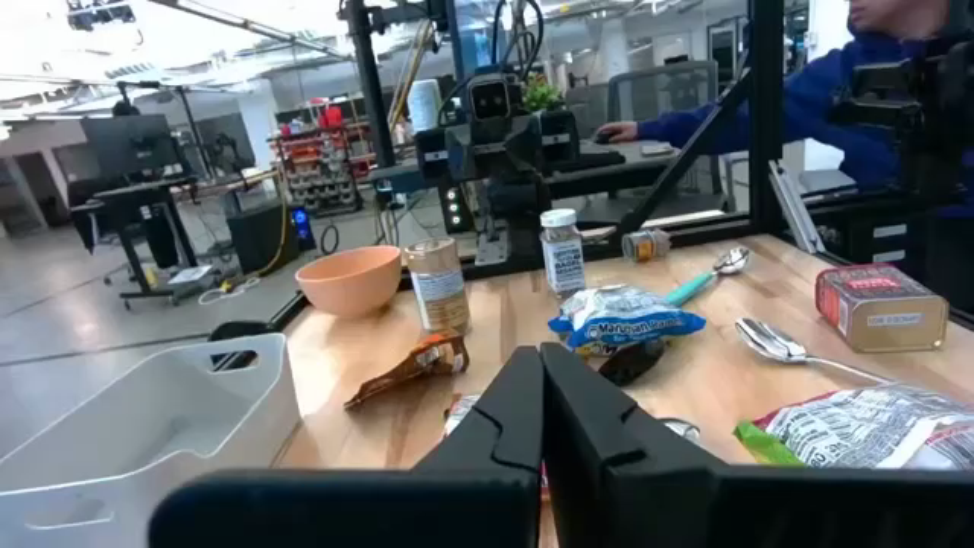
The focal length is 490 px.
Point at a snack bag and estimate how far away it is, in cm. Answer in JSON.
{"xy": [617, 317], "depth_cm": 44.4}
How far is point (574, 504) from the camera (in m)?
0.074
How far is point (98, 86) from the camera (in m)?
4.563
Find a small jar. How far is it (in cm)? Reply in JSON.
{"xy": [559, 236], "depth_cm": 61.1}
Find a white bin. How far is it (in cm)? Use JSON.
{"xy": [184, 420], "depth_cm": 47.3}
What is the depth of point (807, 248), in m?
0.643
